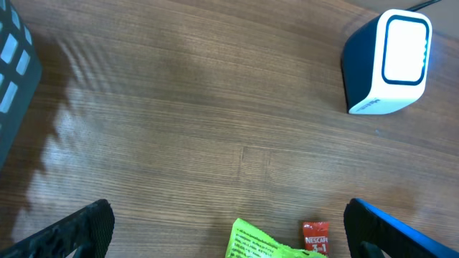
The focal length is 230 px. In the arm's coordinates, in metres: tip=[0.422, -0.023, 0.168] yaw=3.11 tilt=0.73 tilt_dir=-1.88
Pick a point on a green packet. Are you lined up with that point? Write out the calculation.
Green packet: pixel (251, 244)
Going straight down, the gripper lands at: (190, 195)
Error right in the image ~ 0.064 m
Error up in the image ~ -0.049 m
Image right, in the arm's axes = (cos(yaw), sin(yaw)) = (cos(3.11), sin(3.11)) = (-1.000, 0.032)
Image up, in the arm's axes = (-sin(yaw), cos(yaw)) = (-0.032, -1.000)
Move = error right * image right + error up * image up = 0.064 * (-1.000, 0.032) + (-0.049) * (-0.032, -1.000) = (-0.062, 0.051) m
Goal = tip + move = (0.422, -0.023) + (-0.062, 0.051) = (0.360, 0.028) m
Length of the move = sqrt((-0.062)**2 + 0.051**2) = 0.080 m
Lined up (within 0.02 m)? 0.080 >= 0.02, so no
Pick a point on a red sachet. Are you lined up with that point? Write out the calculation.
Red sachet: pixel (314, 229)
Going straight down, the gripper lands at: (190, 195)
Error right in the image ~ 0.154 m
Error up in the image ~ -0.040 m
Image right, in the arm's axes = (cos(yaw), sin(yaw)) = (cos(3.11), sin(3.11)) = (-1.000, 0.032)
Image up, in the arm's axes = (-sin(yaw), cos(yaw)) = (-0.032, -1.000)
Move = error right * image right + error up * image up = 0.154 * (-1.000, 0.032) + (-0.040) * (-0.032, -1.000) = (-0.153, 0.045) m
Goal = tip + move = (0.422, -0.023) + (-0.153, 0.045) = (0.269, 0.022) m
Length of the move = sqrt((-0.153)**2 + 0.045**2) = 0.159 m
Lined up (within 0.02 m)? 0.159 >= 0.02, so no
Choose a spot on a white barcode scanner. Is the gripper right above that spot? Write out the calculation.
White barcode scanner: pixel (384, 57)
Going straight down, the gripper lands at: (190, 195)
Error right in the image ~ 0.227 m
Error up in the image ~ 0.170 m
Image right, in the arm's axes = (cos(yaw), sin(yaw)) = (cos(3.11), sin(3.11)) = (-1.000, 0.032)
Image up, in the arm's axes = (-sin(yaw), cos(yaw)) = (-0.032, -1.000)
Move = error right * image right + error up * image up = 0.227 * (-1.000, 0.032) + 0.170 * (-0.032, -1.000) = (-0.232, -0.163) m
Goal = tip + move = (0.422, -0.023) + (-0.232, -0.163) = (0.190, -0.186) m
Length of the move = sqrt((-0.232)**2 + (-0.163)**2) = 0.284 m
Lined up (within 0.02 m)? 0.284 >= 0.02, so no
